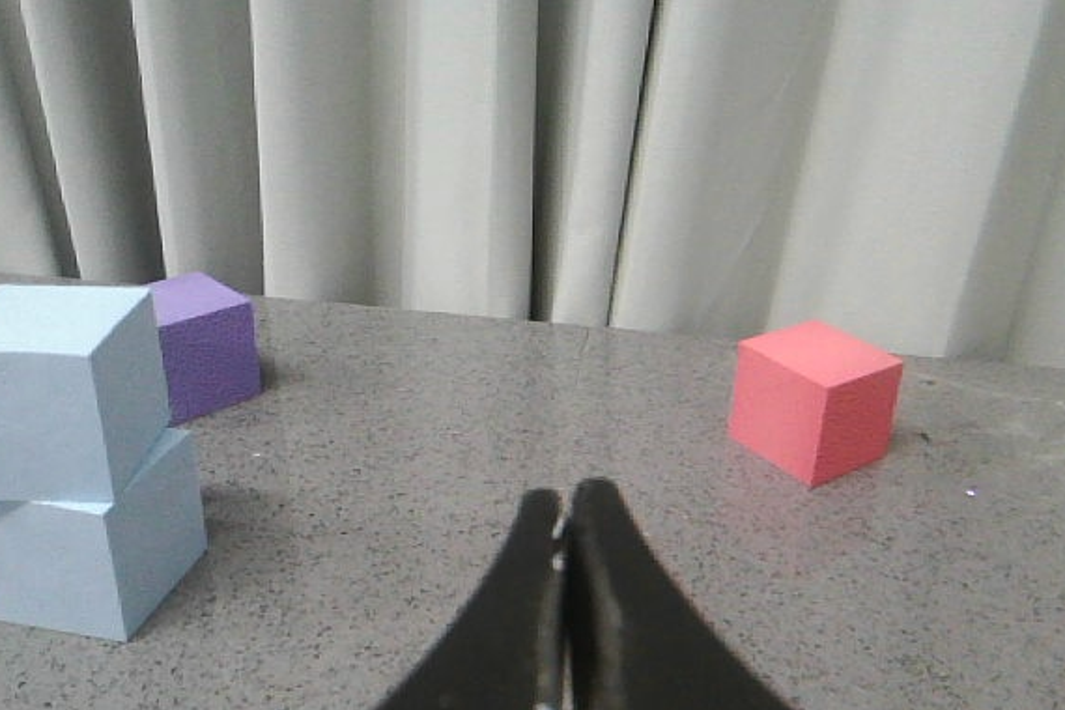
> If a box is put right beside the block at (817, 389) on its left-hand side in the picture, is it horizontally closer to the purple cube at (206, 320) than the block at (817, 389) is?
yes
> If you stood in front of the camera looking at it, would the block at (817, 389) be on your right?
no
> Suppose the image is mirrored across its horizontal midline. Is the purple cube at (206, 320) then right or left of centre?
left
